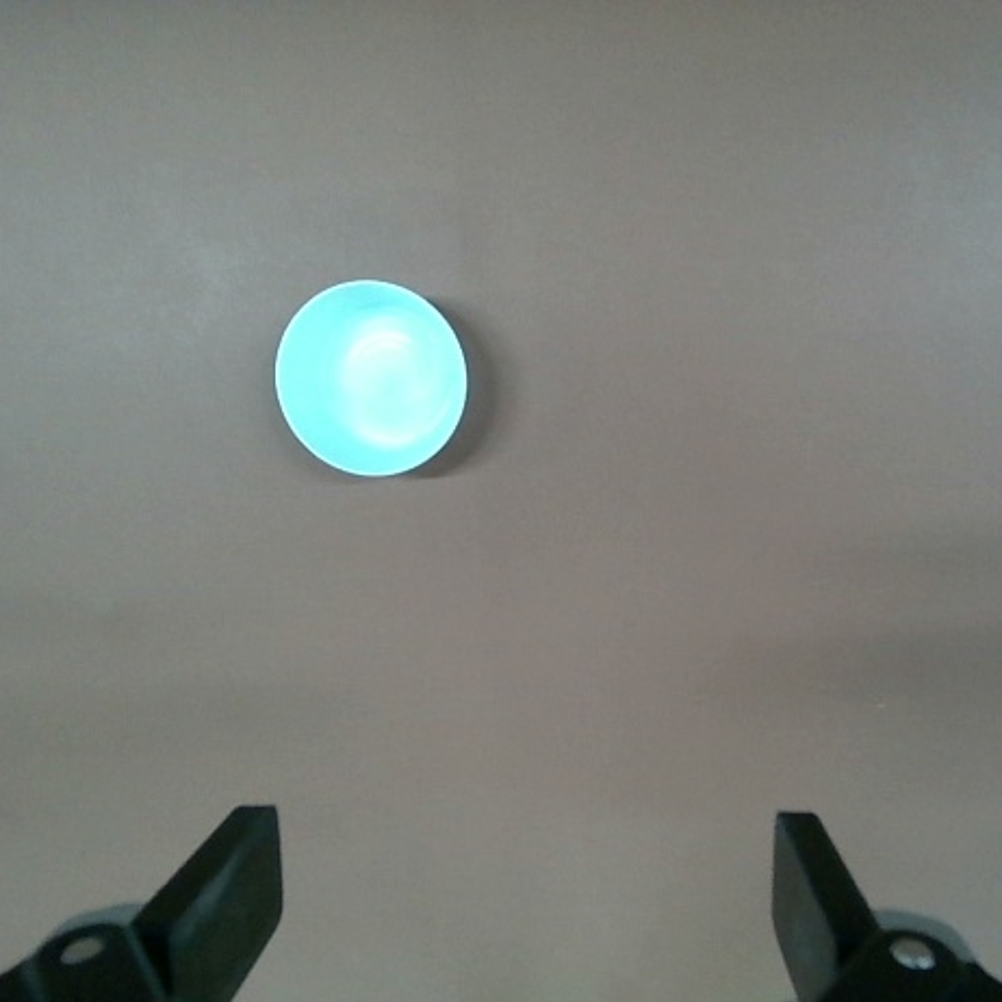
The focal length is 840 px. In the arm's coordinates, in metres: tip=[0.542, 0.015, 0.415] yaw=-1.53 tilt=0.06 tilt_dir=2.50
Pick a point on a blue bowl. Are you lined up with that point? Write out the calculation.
Blue bowl: at (371, 358)
Where the gripper would land: (590, 514)
Gap right in the image ≈ -0.143 m
Gap up in the image ≈ 0.106 m
Image right, in the arm's axes = (cos(yaw), sin(yaw)) = (cos(-1.53), sin(-1.53)) = (0.041, -0.999)
Image up, in the arm's axes = (-sin(yaw), cos(yaw)) = (0.999, 0.041)
Move = gap right × image right + gap up × image up = -0.143 × (0.041, -0.999) + 0.106 × (0.999, 0.041) = (0.100, 0.147) m
New position = tip + move = (0.542, 0.015) + (0.100, 0.147) = (0.642, 0.162) m
Length of the move = √(0.100² + 0.147²) = 0.178 m
Lined up (within 0.02 m)? 0.178 ≥ 0.02, so no
